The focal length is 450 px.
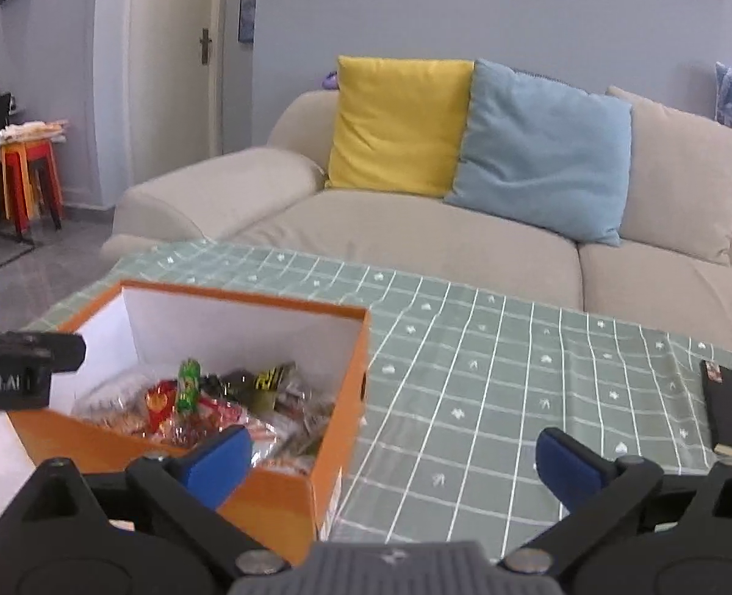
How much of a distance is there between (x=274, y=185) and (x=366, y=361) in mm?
858

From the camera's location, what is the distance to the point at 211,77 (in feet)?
9.007

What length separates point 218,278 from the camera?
29.38 inches

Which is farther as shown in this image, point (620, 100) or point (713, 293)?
point (620, 100)

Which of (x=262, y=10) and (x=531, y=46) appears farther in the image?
(x=262, y=10)

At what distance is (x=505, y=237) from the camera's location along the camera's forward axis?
0.948m

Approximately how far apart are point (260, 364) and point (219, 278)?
1.011 feet

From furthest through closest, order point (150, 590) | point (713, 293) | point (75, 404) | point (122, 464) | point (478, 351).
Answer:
point (713, 293)
point (478, 351)
point (75, 404)
point (122, 464)
point (150, 590)

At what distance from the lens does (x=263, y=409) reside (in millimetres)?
422

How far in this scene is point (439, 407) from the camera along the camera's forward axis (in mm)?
488

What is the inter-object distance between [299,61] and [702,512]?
175.8 cm

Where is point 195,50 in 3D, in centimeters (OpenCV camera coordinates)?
(-113.2, -161.9, 254.1)

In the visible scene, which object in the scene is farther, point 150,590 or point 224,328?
point 224,328

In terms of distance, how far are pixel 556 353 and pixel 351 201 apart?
0.687 m

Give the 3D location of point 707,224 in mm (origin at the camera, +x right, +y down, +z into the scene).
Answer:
(885, -206, 940)

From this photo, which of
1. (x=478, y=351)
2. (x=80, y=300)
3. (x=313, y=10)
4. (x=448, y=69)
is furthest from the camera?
(x=313, y=10)

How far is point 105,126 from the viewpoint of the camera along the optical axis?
2.035 m

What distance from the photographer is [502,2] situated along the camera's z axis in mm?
1191

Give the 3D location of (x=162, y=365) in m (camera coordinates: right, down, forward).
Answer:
(-0.250, 0.080, 0.517)

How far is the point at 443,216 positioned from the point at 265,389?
28.71 inches

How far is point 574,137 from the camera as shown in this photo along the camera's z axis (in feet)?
3.240

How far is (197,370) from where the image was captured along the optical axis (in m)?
0.451

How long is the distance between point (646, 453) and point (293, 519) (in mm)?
382
